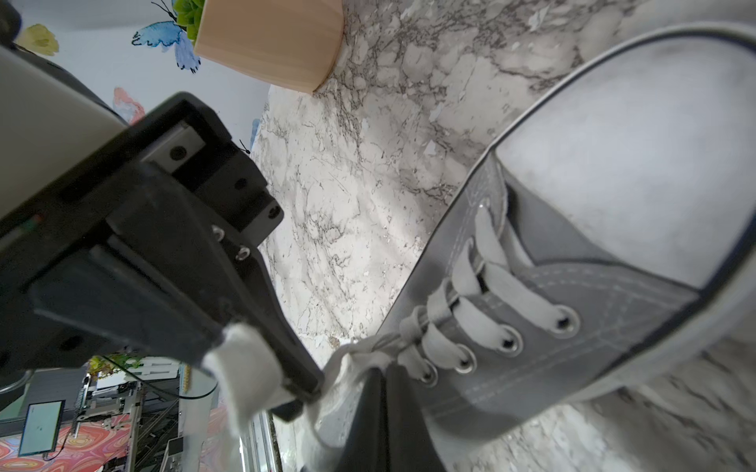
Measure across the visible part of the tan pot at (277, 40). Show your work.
Physical size ≈ 14.0 cm
Opposite edges: (194, 46), (340, 46)
Apparent size = 340 - 194 = 146 px
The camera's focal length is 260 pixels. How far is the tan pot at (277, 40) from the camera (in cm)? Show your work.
Distance = focal length × physical size / apparent size = 260 × 14.0 / 146 = 24.9 cm
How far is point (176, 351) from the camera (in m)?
0.069
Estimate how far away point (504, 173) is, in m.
0.098
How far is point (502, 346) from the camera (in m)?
0.084
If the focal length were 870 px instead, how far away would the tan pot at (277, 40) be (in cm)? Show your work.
Distance = focal length × physical size / apparent size = 870 × 14.0 / 146 = 83.4 cm
